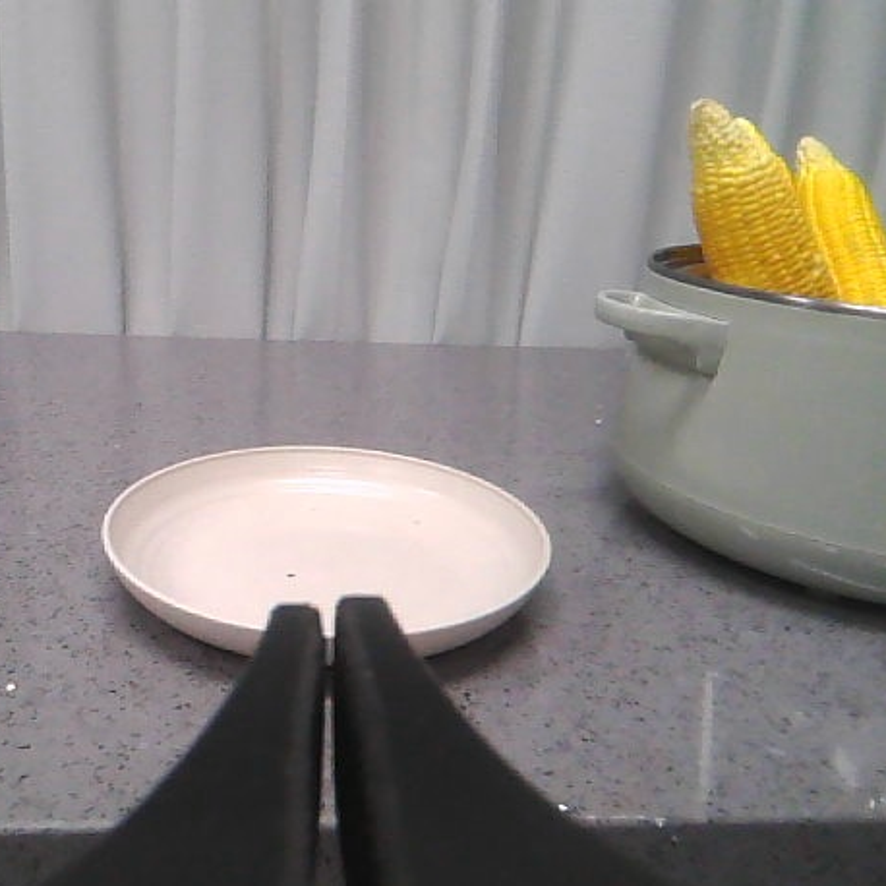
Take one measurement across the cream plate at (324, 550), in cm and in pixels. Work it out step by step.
Actual size ≈ 18.7 cm
Endpoints: (107, 550), (550, 550)
Size in pixels = 550 - 107 = 443 px
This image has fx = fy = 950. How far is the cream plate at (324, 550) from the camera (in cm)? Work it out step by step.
Depth = focal length × actual size / size in pixels = 950 × 18.7 / 443 = 40.1 cm
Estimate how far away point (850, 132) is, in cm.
87.1
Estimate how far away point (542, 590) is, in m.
0.429
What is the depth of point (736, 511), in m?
0.423
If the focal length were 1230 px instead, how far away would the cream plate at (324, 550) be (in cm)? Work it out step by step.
Depth = focal length × actual size / size in pixels = 1230 × 18.7 / 443 = 51.9 cm
